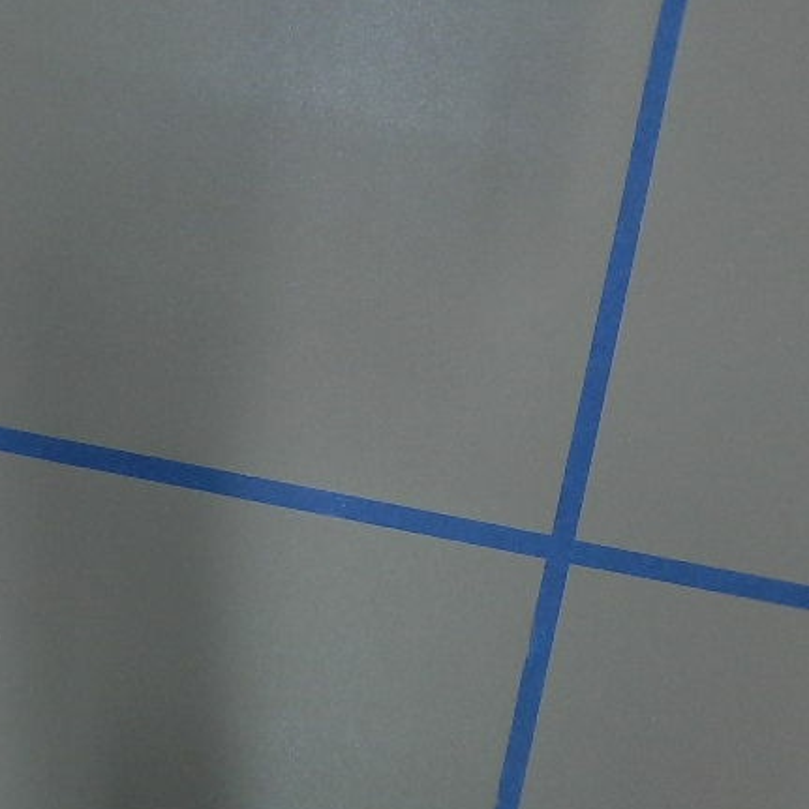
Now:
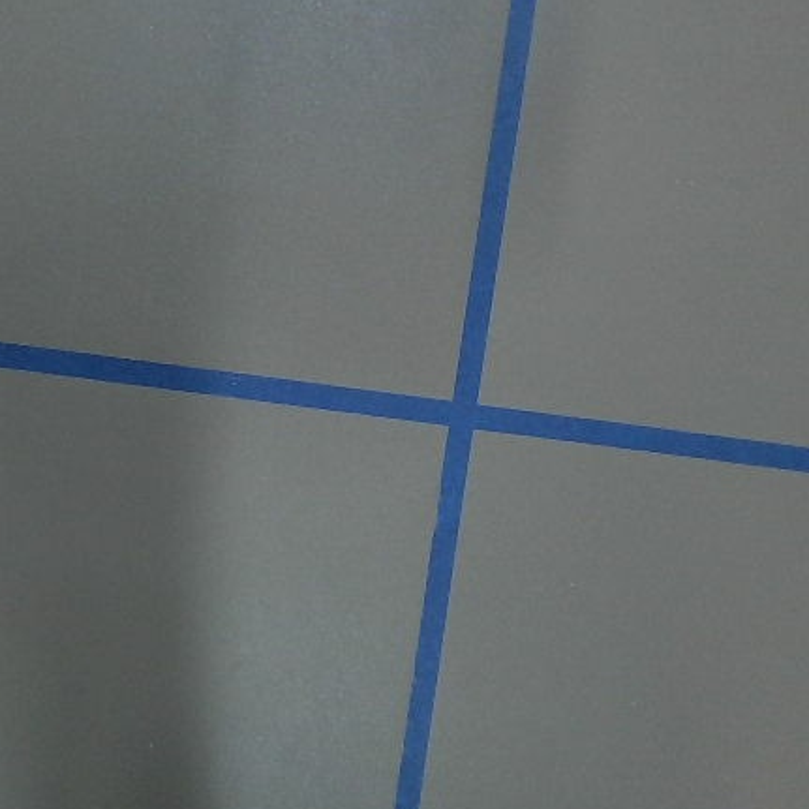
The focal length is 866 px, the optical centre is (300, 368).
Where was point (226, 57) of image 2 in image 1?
[356, 194]
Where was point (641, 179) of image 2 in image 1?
[744, 335]
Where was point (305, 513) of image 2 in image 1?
[401, 634]
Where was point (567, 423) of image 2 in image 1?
[660, 563]
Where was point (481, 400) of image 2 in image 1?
[579, 537]
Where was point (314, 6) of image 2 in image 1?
[443, 152]
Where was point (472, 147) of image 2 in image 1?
[584, 294]
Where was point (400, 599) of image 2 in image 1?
[488, 723]
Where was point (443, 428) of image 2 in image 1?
[540, 561]
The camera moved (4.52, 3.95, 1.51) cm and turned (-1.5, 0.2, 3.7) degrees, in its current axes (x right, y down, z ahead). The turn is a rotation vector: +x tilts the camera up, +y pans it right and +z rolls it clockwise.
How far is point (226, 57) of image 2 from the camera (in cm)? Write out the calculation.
Match in image 1: (356, 194)
Lens distortion: small
With the camera's turn undone = (356, 194) rotated by (1.5, -0.2, -3.7) degrees = (341, 167)
Parallax in x = 341 - 226 = 115 px
Pixels from centre = 341 - 300 = 41 px
Depth = (focal length * move right - pixels from centre * move ahead) / parallax = (866 * 4.52 - 41 * 1.51) / 115 = (3914.32 - 61.91) / 115 = 3852.41 / 115 = 33.5 cm
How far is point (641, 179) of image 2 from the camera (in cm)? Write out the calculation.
Match in image 1: (744, 335)
Lens distortion: small
With the camera's turn undone = (744, 335) rotated by (1.5, -0.2, -3.7) degrees = (737, 284)
Parallax in y = 284 - 179 = 105 px
Pixels from centre = 284 - 368 = -84 px
Depth = (focal length * move down - pixels from centre * move ahead) / parallax = (866 * 3.95 - (-84) * 1.51) / 105 = (3420.7 - (-126.84)) / 105 = 3547.54 / 105 = 33.8 cm
